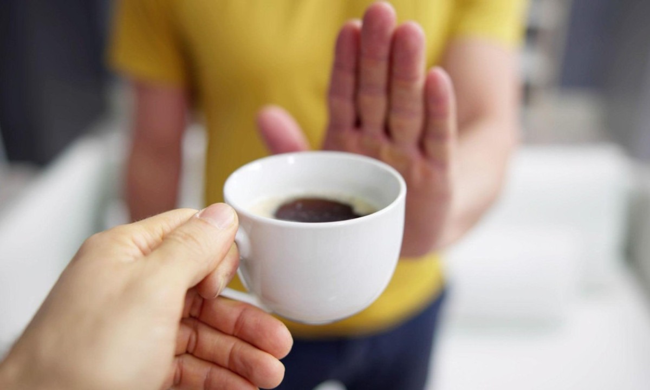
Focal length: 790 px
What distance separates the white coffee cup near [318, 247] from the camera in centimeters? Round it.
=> 34 cm
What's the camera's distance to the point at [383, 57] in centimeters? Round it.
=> 38 cm
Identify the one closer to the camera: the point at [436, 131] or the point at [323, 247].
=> the point at [323, 247]
